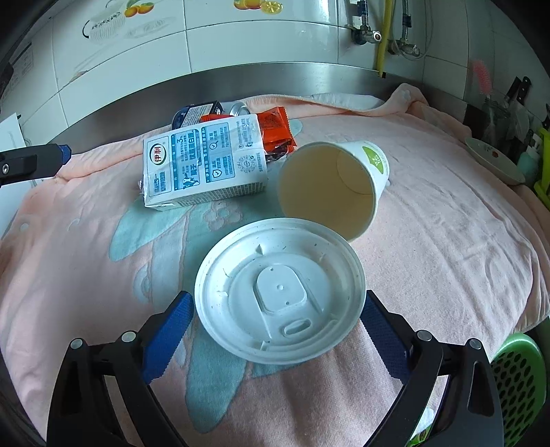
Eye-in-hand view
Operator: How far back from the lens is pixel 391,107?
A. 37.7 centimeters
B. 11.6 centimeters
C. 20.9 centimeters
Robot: A
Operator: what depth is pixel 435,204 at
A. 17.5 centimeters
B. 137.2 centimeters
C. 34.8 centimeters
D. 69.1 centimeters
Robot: A
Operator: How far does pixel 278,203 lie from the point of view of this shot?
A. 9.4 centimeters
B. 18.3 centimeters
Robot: B
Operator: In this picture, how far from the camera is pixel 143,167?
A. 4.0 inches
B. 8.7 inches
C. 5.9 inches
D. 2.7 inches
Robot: C
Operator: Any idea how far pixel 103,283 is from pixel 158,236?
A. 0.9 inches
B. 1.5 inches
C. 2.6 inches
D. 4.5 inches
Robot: C
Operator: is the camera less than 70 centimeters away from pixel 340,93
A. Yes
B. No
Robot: A
